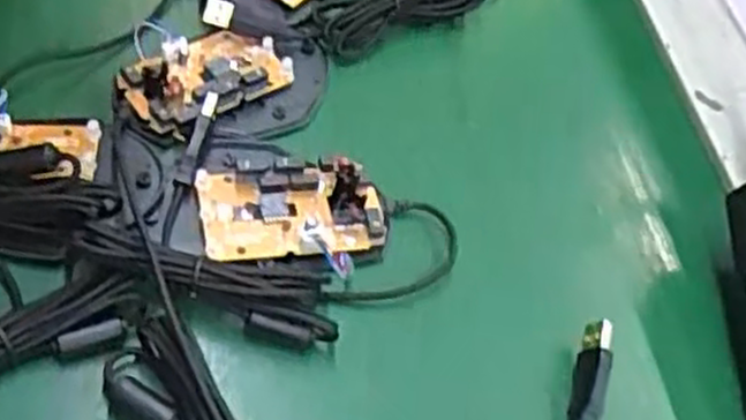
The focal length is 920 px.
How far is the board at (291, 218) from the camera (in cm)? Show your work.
Endpoints: (198, 220), (386, 218)
Real size: about 8.3 cm
Apparent size = sqrt((386 - 198)^2 + (220 - 218)^2) = 188 px
Distance from the camera = focal length * real size / apparent size = 920 * 8.3 / 188 = 40.6 cm
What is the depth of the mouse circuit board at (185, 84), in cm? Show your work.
Endpoints: (127, 115), (272, 41)
Real size: about 8.1 cm
Apparent size = sqrt((272 - 127)^2 + (115 - 41)^2) = 163 px
Distance from the camera = focal length * real size / apparent size = 920 * 8.1 / 163 = 45.7 cm
